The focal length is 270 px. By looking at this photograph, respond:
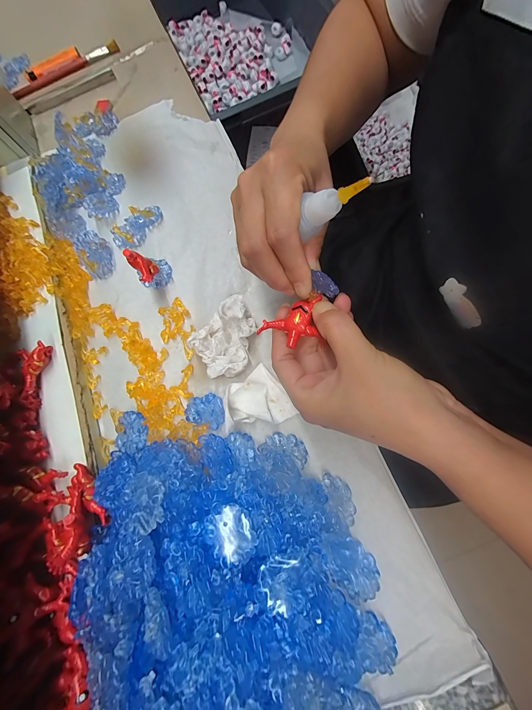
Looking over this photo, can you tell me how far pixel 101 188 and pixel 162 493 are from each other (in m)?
0.333

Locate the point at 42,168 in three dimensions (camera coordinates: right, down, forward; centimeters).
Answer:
(-24.1, -20.0, 29.4)

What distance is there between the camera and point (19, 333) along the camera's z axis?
10.22 inches

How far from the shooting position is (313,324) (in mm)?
178

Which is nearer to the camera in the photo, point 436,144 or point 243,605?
point 243,605

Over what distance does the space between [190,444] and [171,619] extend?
102 millimetres

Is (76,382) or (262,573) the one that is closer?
(262,573)

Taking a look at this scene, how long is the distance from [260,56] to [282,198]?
2.789 ft

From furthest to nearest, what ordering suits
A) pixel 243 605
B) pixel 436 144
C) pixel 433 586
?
pixel 436 144, pixel 433 586, pixel 243 605

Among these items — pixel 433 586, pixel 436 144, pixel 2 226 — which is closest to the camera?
pixel 433 586

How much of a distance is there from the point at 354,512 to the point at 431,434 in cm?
10.0

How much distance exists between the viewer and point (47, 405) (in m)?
0.241

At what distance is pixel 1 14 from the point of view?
535 millimetres

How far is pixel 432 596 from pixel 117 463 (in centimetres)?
24.1

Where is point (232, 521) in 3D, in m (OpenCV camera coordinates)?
(-0.022, 0.109, 0.179)

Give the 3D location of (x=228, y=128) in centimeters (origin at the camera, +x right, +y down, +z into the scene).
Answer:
(-6.9, -42.0, 50.7)

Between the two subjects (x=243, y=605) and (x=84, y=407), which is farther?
(x=84, y=407)

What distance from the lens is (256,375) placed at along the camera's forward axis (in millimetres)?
235

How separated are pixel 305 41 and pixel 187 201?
0.738 m

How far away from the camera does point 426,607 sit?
18.2 centimetres

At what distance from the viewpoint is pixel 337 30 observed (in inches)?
9.75

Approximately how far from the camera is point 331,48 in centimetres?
23.9

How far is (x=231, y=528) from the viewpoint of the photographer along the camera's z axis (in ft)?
0.580
